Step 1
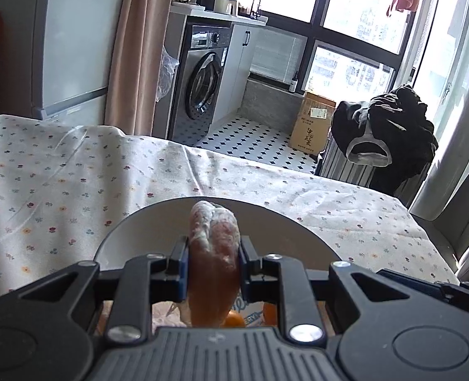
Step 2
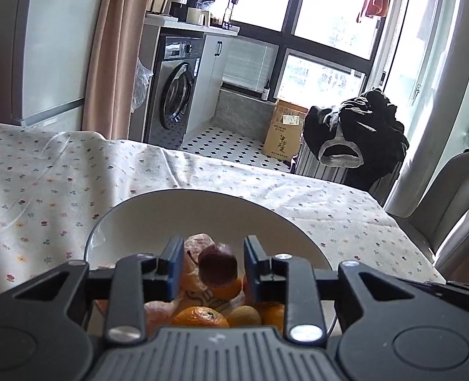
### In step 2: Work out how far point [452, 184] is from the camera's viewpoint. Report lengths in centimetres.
99.7 cm

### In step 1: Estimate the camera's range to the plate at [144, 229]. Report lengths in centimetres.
24.8 cm

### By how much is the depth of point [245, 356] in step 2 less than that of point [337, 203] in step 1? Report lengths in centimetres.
37.5 cm

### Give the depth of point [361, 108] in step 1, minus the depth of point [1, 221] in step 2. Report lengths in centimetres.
92.0 cm

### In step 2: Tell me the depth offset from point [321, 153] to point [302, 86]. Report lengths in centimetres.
149.3 cm

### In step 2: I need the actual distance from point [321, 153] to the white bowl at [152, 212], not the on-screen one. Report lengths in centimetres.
101.4 cm

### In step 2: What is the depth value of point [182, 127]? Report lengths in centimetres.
214.0 cm

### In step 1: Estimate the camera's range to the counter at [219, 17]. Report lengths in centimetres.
160.8 cm

